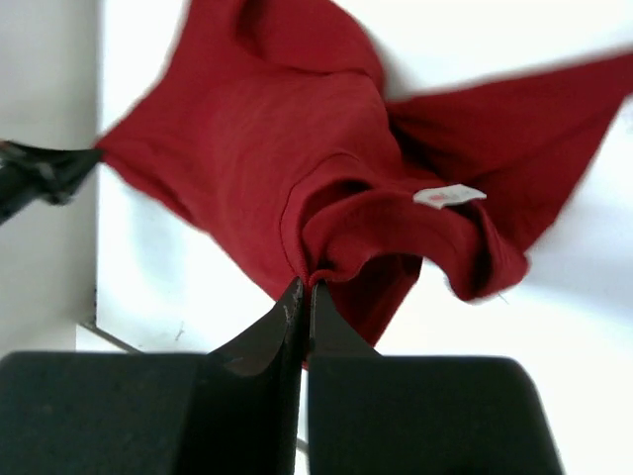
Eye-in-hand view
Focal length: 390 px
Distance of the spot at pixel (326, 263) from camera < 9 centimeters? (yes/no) No.
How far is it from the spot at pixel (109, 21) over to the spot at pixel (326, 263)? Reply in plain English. It's about 72.8 centimeters.
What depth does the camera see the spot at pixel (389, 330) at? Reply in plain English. 42.0 centimeters from the camera.
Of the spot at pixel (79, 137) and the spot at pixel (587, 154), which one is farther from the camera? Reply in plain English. It would be the spot at pixel (79, 137).
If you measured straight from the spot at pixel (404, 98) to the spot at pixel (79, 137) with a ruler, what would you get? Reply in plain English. It comes to 67.1 centimeters.
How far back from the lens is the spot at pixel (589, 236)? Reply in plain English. The spot at pixel (589, 236) sits about 31.2 centimeters away.
